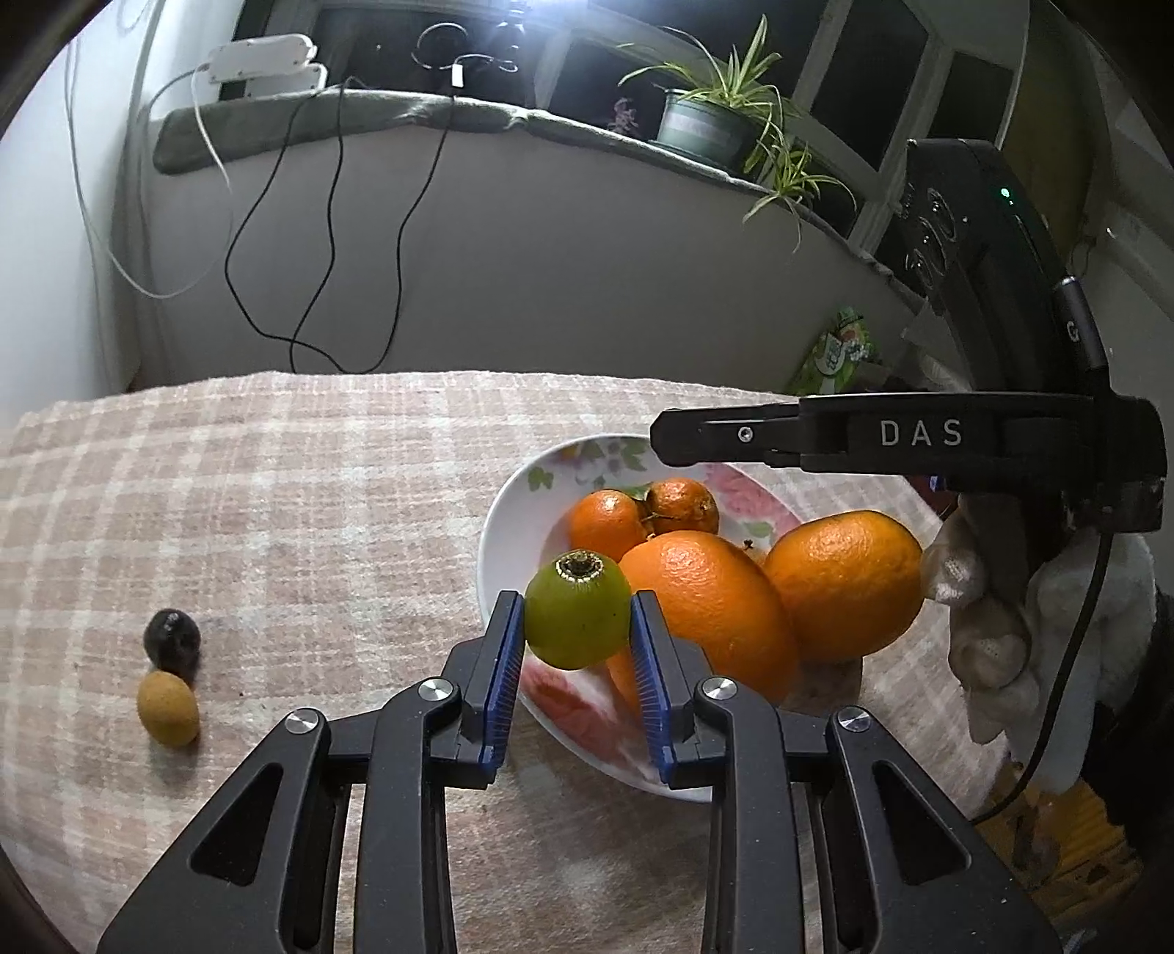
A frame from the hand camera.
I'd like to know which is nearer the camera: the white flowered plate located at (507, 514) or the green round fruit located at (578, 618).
The green round fruit.
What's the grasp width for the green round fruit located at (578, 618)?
Roughly 2.8cm.
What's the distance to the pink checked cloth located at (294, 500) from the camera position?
Roughly 18.3cm.
